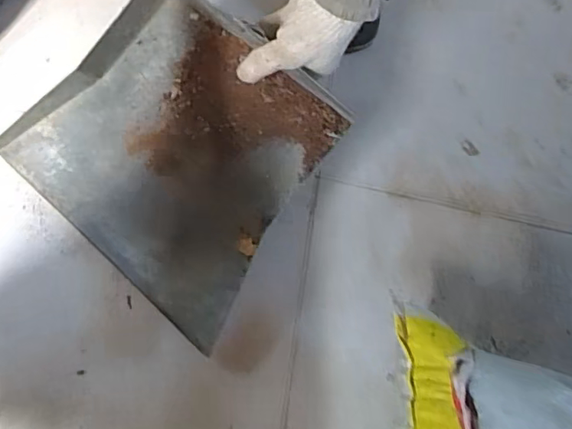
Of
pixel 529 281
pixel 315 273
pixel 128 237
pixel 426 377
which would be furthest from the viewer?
pixel 529 281

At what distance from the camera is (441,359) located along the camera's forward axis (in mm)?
500

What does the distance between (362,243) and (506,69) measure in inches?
13.35

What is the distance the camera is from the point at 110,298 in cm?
57.3

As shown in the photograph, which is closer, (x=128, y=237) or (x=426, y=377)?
(x=426, y=377)

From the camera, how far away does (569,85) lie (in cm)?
78.3

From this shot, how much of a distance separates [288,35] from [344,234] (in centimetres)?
26.2

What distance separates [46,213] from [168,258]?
0.509ft

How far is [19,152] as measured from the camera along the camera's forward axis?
569 millimetres

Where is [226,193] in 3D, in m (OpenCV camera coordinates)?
(-0.067, -0.024, 0.573)

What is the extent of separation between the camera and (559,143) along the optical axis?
29.82 inches

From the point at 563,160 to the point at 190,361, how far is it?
20.79 inches

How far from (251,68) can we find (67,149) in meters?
0.237

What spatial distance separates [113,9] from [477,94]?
507mm

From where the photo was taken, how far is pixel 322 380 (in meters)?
0.604

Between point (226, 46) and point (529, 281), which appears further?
point (529, 281)

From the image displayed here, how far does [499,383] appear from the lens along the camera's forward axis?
0.355 metres

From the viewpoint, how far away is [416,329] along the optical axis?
52.6 centimetres

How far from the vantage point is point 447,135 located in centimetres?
72.0

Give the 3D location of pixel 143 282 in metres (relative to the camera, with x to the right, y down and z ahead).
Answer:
(-0.153, 0.071, 0.559)

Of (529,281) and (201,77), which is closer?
(201,77)

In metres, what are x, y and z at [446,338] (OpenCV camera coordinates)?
(0.132, 0.104, 0.511)

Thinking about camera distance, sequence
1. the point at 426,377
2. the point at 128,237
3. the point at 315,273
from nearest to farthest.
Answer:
1. the point at 426,377
2. the point at 128,237
3. the point at 315,273
